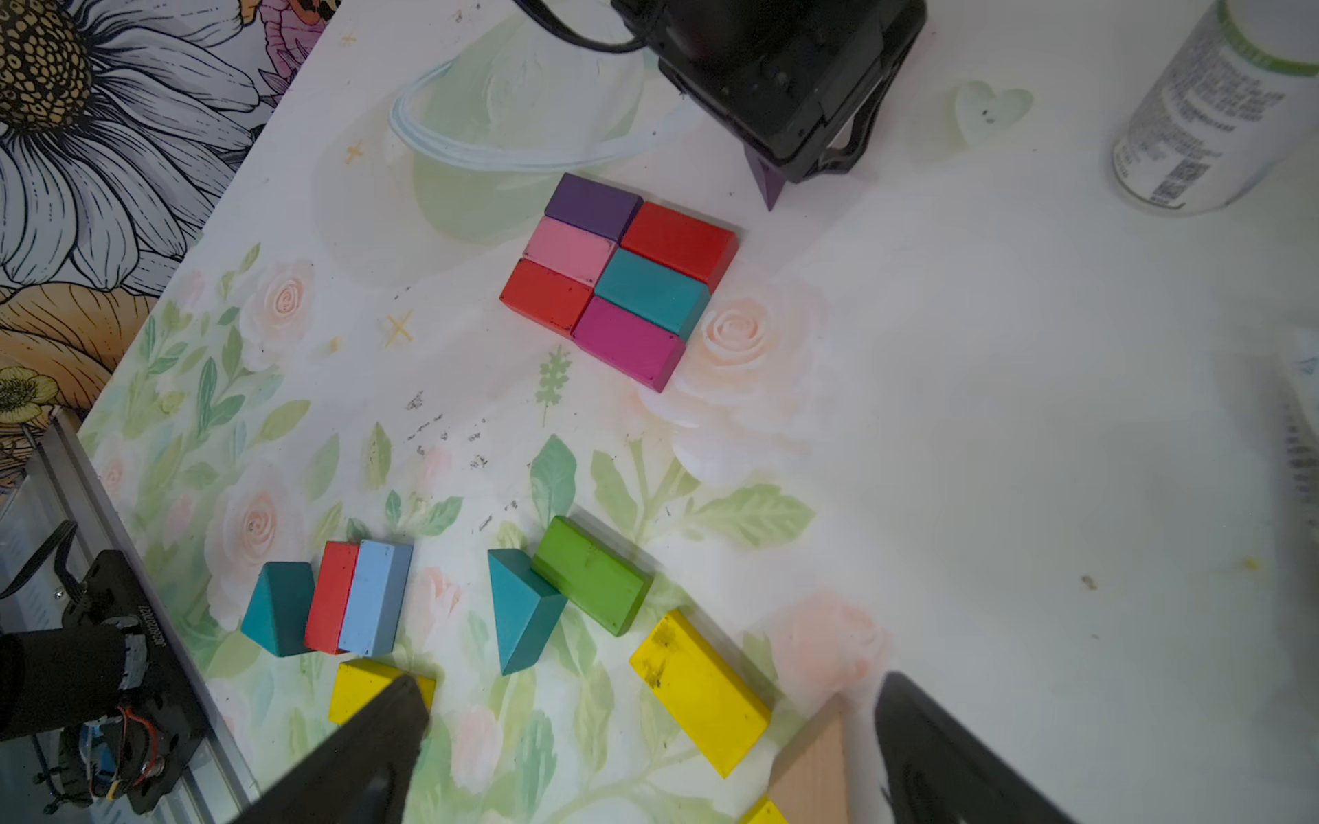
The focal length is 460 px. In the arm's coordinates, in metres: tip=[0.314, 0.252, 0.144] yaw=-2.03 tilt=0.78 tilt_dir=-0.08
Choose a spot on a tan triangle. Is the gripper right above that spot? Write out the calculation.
Tan triangle: pixel (808, 776)
Spot straight below the gripper: (747, 617)
Error right in the picture ≈ 0.025 m
Error up in the picture ≈ -0.048 m
Picture right, in the arm's axes = (cos(yaw), sin(yaw)) = (cos(-2.03), sin(-2.03)) = (-0.443, -0.896)
Picture up, in the arm's axes = (-sin(yaw), cos(yaw)) = (0.896, -0.443)
Move = error right × picture right + error up × picture up = 0.025 × (-0.443, -0.896) + (-0.048) × (0.896, -0.443) = (-0.054, -0.001) m
Goal = tip + move = (0.314, 0.252) + (-0.054, -0.001) = (0.260, 0.251) m
Length of the move = √((-0.054)² + (-0.001)²) = 0.054 m
Lined up (within 0.02 m)? 0.054 ≥ 0.02, so no
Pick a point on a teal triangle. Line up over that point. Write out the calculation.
Teal triangle: pixel (529, 602)
Spot straight below the gripper: (747, 617)
Error right in the picture ≈ -0.099 m
Error up in the picture ≈ 0.006 m
Picture right, in the arm's axes = (cos(yaw), sin(yaw)) = (cos(-2.03), sin(-2.03)) = (-0.443, -0.896)
Picture up, in the arm's axes = (-sin(yaw), cos(yaw)) = (0.896, -0.443)
Move = error right × picture right + error up × picture up = -0.099 × (-0.443, -0.896) + 0.006 × (0.896, -0.443) = (0.049, 0.086) m
Goal = tip + move = (0.314, 0.252) + (0.049, 0.086) = (0.363, 0.338) m
Length of the move = √(0.049² + 0.086²) = 0.099 m
Lined up before the move (within 0.02 m)? 0.099 ≥ 0.02, so no
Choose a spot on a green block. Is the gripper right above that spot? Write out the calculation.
Green block: pixel (574, 562)
Spot straight below the gripper: (747, 617)
Error right in the picture ≈ -0.084 m
Error up in the picture ≈ 0.023 m
Picture right, in the arm's axes = (cos(yaw), sin(yaw)) = (cos(-2.03), sin(-2.03)) = (-0.443, -0.896)
Picture up, in the arm's axes = (-sin(yaw), cos(yaw)) = (0.896, -0.443)
Move = error right × picture right + error up × picture up = -0.084 × (-0.443, -0.896) + 0.023 × (0.896, -0.443) = (0.058, 0.065) m
Goal = tip + move = (0.314, 0.252) + (0.058, 0.065) = (0.372, 0.317) m
Length of the move = √(0.058² + 0.065²) = 0.087 m
Lined up (within 0.02 m)? 0.087 ≥ 0.02, so no
